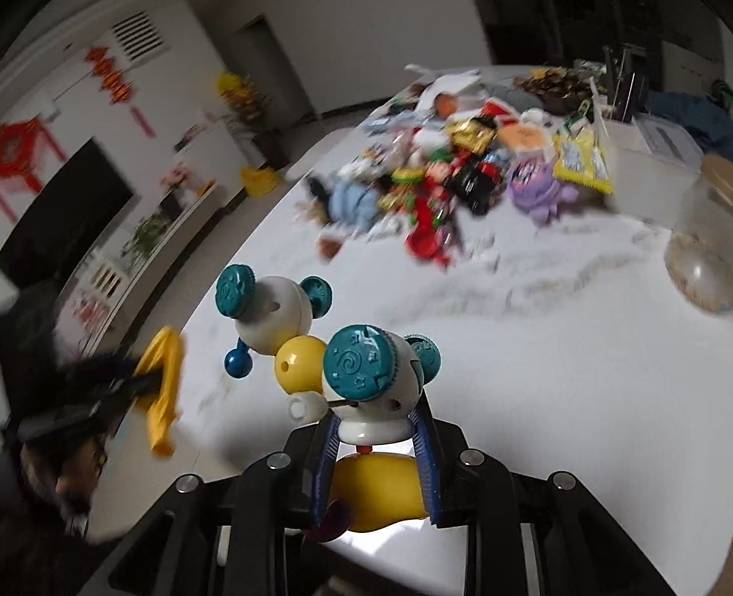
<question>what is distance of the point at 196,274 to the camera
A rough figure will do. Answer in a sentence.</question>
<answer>Measured from the camera, the point at 196,274 is 2.20 m away.</answer>
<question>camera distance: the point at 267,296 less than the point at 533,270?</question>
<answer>Yep</answer>
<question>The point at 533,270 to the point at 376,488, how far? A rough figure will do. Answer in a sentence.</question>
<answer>Taking depth into account, the point at 533,270 and the point at 376,488 are 0.29 m apart.</answer>
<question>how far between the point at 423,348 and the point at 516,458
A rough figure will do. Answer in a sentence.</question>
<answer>The vector from the point at 423,348 to the point at 516,458 has a length of 0.15 m.</answer>
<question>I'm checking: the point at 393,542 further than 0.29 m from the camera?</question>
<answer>Nope</answer>
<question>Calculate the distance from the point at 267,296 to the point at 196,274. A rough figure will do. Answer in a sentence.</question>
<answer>distance from the point at 267,296 to the point at 196,274 is roughly 2.46 m</answer>
